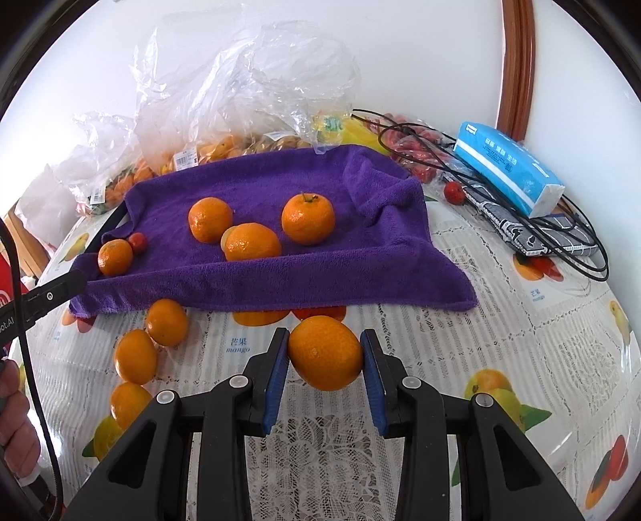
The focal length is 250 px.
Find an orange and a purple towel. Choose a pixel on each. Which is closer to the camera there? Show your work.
Orange: pixel (325, 353), depth ≈ 9.8 cm
Purple towel: pixel (379, 255), depth ≈ 15.0 cm
Comparison: 9.8 < 15.0
Closer to the camera: orange
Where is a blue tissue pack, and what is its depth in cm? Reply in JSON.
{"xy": [519, 176], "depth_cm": 20.9}
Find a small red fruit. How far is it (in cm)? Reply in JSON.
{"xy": [455, 196], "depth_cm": 25.2}
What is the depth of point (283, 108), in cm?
26.1
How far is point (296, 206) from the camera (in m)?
0.186
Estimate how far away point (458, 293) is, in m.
0.162
